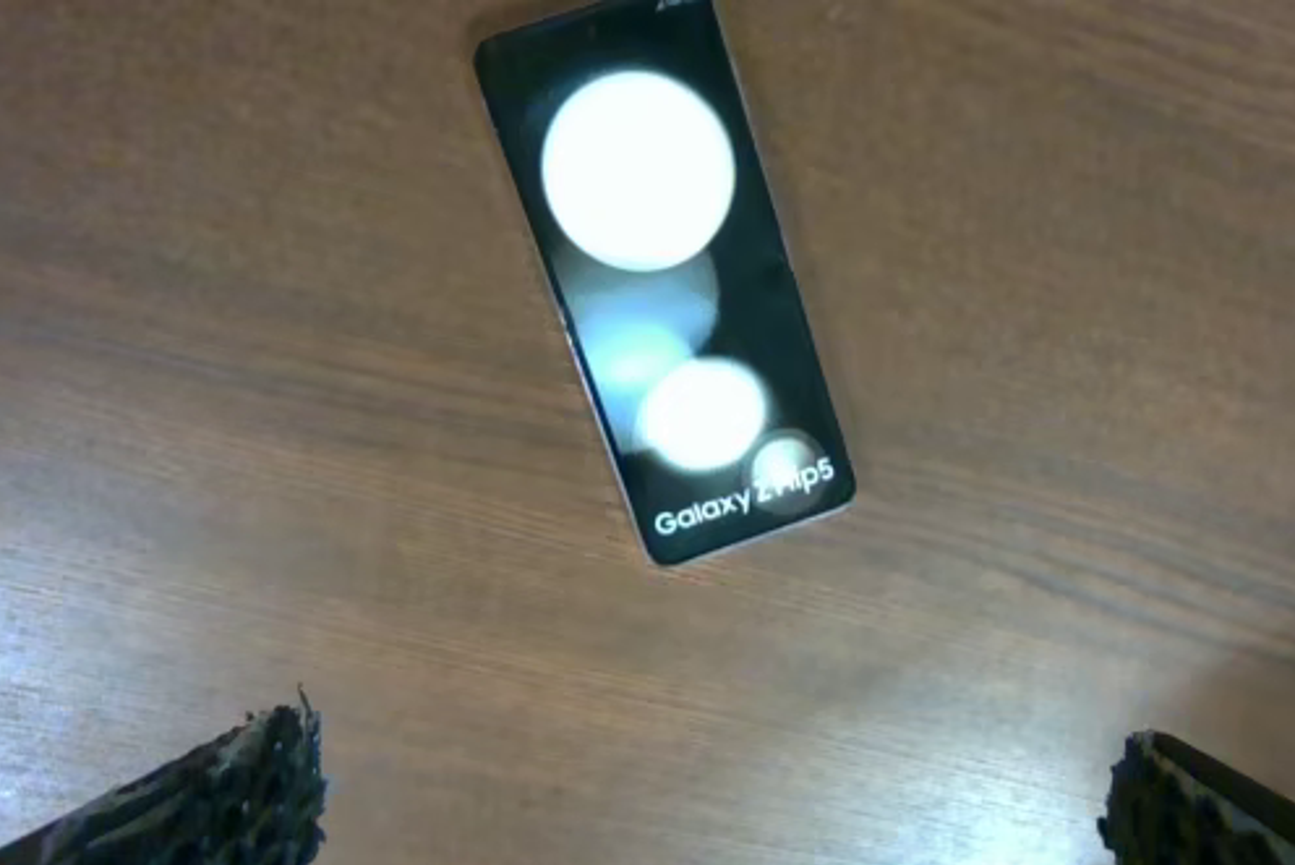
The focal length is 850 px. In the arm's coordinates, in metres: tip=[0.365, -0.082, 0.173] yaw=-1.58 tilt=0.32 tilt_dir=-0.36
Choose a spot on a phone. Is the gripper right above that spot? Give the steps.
Phone: pixel (607, 79)
Spot straight below the gripper: (666, 493)
Offset right in the image ~ -0.017 m
Offset up in the image ~ 0.122 m
Image right, in the arm's axes = (cos(yaw), sin(yaw)) = (cos(-1.58), sin(-1.58)) = (-0.009, -1.000)
Image up, in the arm's axes = (-sin(yaw), cos(yaw)) = (1.000, -0.009)
Move = offset right * image right + offset up * image up = -0.017 * (-0.009, -1.000) + 0.122 * (1.000, -0.009) = (0.122, 0.016) m
New position = tip + move = (0.365, -0.082) + (0.122, 0.016) = (0.487, -0.066) m
Length of the move = sqrt(0.122**2 + 0.016**2) = 0.123 m
Lined up (within 0.02 m)? 0.123 >= 0.02, so no
